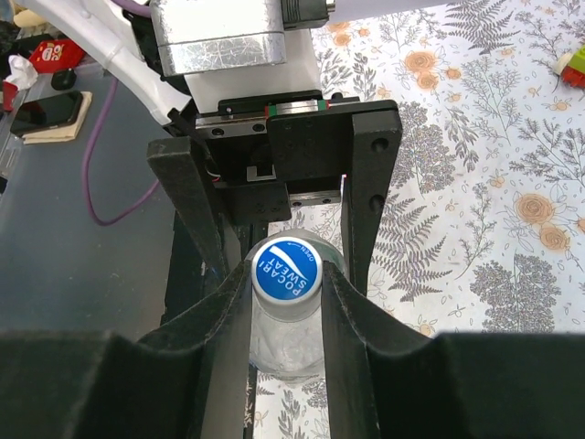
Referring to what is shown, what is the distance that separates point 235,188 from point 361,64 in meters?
0.46

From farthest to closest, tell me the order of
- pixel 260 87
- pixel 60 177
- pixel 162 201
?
pixel 60 177, pixel 162 201, pixel 260 87

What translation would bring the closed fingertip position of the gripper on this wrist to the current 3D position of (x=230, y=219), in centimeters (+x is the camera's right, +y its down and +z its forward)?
(-3.7, -2.2, 7.2)

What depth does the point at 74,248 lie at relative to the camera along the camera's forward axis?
574mm

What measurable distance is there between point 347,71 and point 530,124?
0.28 m

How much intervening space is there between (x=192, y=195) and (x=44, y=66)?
2.720 feet

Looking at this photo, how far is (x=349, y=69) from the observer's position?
22.89 inches

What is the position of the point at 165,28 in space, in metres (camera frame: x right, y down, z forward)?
(-0.040, -0.061, 0.111)

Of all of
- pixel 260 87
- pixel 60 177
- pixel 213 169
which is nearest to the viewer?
pixel 260 87

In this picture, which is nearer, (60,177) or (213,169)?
(213,169)

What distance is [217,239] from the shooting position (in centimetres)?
18.9

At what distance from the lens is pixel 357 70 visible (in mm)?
576

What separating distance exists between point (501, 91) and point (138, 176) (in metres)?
0.57

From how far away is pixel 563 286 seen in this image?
39.0 cm

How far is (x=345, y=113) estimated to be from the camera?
16.1cm

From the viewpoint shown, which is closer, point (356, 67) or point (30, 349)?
point (30, 349)

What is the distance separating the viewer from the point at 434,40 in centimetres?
56.3

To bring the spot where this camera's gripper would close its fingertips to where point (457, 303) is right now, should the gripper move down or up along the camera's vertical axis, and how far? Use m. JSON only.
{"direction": "down", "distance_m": 0.072}

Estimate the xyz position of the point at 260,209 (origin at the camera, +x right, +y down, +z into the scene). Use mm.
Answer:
(-21, -9, 233)

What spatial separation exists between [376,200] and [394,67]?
1.515ft

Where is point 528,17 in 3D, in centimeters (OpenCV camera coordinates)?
(35.7, -31.1, 53.7)

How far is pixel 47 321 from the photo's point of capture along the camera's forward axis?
0.53 metres

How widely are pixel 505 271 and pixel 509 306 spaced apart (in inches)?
1.60

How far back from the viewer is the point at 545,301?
388 millimetres

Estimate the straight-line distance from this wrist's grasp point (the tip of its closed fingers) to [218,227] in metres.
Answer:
0.06

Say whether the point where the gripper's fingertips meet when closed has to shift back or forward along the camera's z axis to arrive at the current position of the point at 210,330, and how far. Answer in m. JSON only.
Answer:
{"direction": "back", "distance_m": 0.071}

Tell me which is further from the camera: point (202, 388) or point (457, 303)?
point (457, 303)
